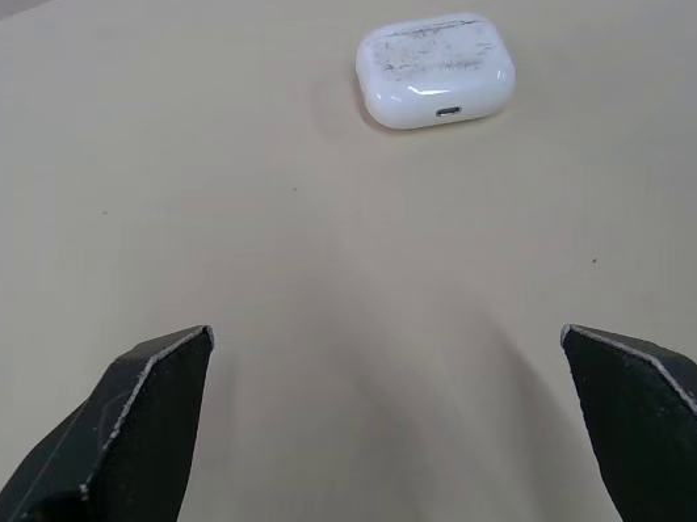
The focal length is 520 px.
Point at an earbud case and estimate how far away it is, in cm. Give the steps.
Pixel: (435, 70)
Edges: (360, 83), (511, 58)
Apparent span = √((511 - 360)² + (83 - 58)²) = 153 px
True span ≈ 4.7 cm
Distance = focal length × true span / apparent span = 520 × 4.7 / 153 = 16.0 cm
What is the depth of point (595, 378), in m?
0.088
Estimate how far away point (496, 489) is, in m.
0.108
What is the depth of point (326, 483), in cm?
10.6
